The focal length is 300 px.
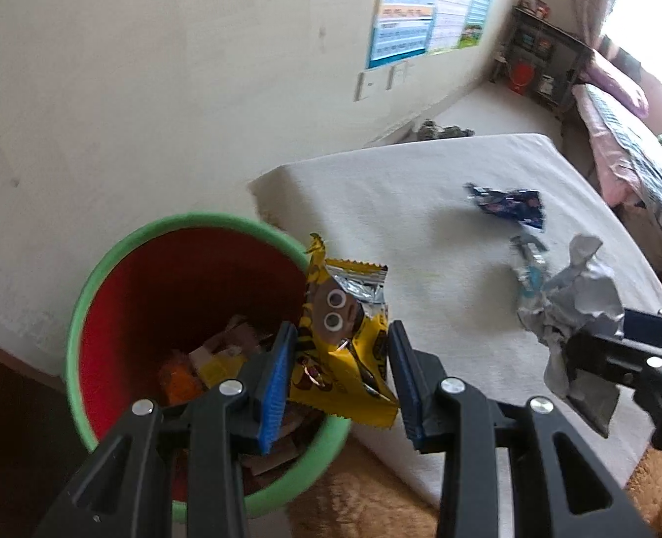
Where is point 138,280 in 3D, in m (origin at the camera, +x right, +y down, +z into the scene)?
(-0.190, 0.014, 0.256)

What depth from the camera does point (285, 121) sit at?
1.920 ft

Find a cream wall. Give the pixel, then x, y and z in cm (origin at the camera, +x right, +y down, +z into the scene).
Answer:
[147,91], at (-25.4, -23.6, 30.4)

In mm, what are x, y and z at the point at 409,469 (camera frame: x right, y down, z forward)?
(57, 150, 185)

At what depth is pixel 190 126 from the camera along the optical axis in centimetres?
40.6

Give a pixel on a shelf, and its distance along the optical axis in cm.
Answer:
(542, 57), 158.1 cm

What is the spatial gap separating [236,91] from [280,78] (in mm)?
104

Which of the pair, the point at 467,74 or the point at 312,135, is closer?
the point at 312,135

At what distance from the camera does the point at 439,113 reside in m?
1.355

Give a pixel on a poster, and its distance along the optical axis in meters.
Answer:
(423,8), 0.648 meters

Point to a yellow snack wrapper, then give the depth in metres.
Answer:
[339,338], 0.104 metres

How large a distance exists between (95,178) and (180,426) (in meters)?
0.416

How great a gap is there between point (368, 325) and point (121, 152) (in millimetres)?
422

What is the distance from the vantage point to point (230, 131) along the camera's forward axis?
1.589ft

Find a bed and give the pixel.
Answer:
[650, 155]

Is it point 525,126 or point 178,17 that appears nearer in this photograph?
point 178,17

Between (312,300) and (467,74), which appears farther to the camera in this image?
(467,74)

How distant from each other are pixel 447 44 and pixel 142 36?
119.9 centimetres

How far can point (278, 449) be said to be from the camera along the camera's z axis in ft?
0.980

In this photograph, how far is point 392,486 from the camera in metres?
0.180

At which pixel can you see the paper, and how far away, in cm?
(577, 299), 11.0 cm

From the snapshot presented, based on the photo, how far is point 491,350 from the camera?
235 millimetres

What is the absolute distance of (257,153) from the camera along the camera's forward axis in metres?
0.580
